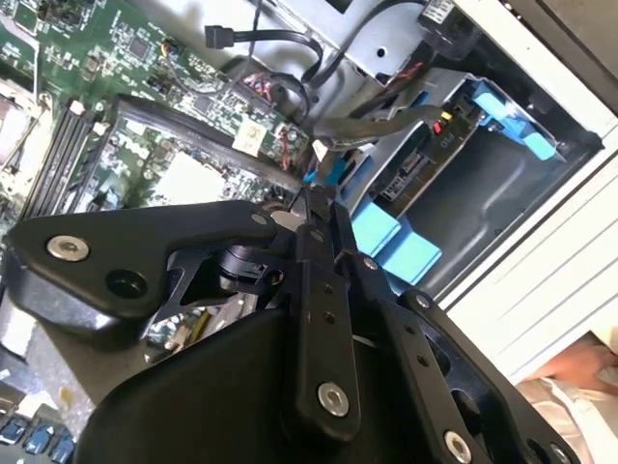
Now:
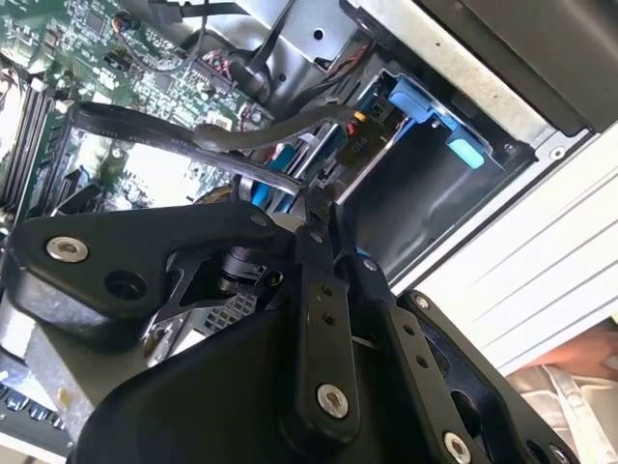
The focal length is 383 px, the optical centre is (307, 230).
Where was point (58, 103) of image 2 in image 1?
[96, 125]
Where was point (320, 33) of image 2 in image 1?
[382, 51]
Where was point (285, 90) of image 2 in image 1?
[318, 111]
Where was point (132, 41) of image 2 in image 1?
[175, 65]
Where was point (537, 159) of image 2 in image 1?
[603, 147]
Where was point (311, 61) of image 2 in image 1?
[372, 76]
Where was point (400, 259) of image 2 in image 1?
[462, 254]
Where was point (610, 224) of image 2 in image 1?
[608, 229]
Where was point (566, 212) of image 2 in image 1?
[569, 219]
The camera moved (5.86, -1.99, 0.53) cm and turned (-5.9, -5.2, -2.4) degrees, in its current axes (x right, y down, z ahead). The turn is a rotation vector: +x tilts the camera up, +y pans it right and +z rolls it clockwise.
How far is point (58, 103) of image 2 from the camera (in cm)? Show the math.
Match in image 1: (96, 125)
Lens distortion: small
Corrected for the turn = (96, 125) rotated by (5.9, 5.2, 2.4) degrees = (138, 79)
Parallax in x = 138 - 58 = 80 px
Pixels from centre = 138 - 307 = -169 px
Depth = (focal length · move right - pixels from centre · move ahead) / parallax = (383 · 5.86 - (-169) · 0.53) / 80 = (2244.38 - (-89.57)) / 80 = 2333.95 / 80 = 29.2 cm
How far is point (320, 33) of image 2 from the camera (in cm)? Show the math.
Match in image 1: (382, 51)
Lens distortion: small
Corrected for the turn = (382, 51) rotated by (5.9, 5.2, 2.4) degrees = (433, 0)
Parallax in x = 433 - 320 = 113 px
Pixels from centre = 433 - 307 = 126 px
Depth = (focal length · move right - pixels from centre · move ahead) / parallax = (383 · 5.86 - 126 · 0.53) / 113 = (2244.38 - 66.78) / 113 = 2177.6 / 113 = 19.3 cm
